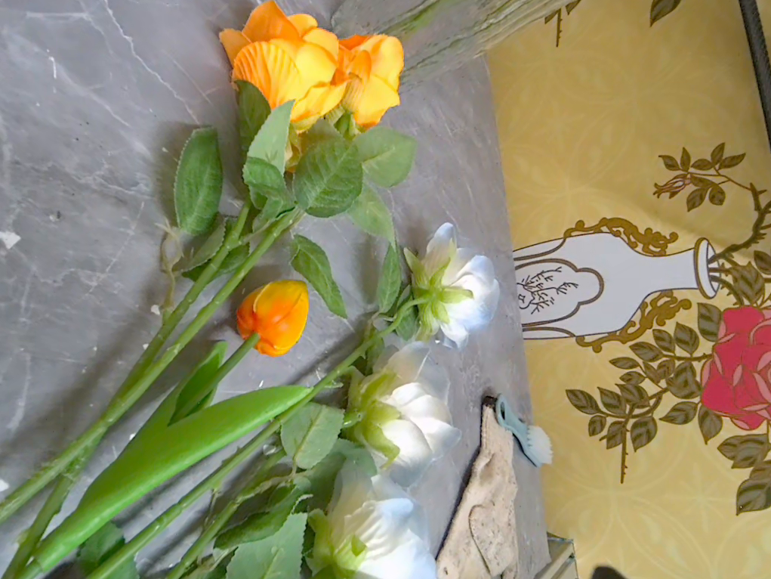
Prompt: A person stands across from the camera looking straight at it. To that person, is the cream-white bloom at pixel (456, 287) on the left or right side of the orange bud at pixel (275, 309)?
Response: left

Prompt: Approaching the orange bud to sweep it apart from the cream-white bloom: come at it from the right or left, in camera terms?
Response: right

